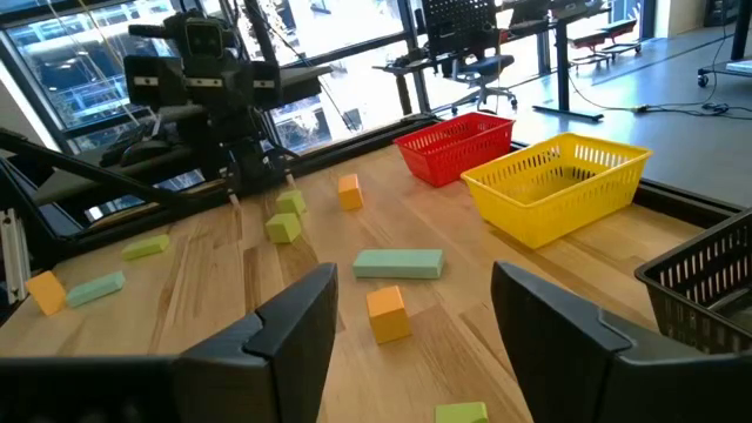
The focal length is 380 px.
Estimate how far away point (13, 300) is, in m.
0.534
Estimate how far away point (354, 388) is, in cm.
27.6
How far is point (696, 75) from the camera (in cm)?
327.4
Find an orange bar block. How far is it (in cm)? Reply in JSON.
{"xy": [388, 313], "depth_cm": 29.3}
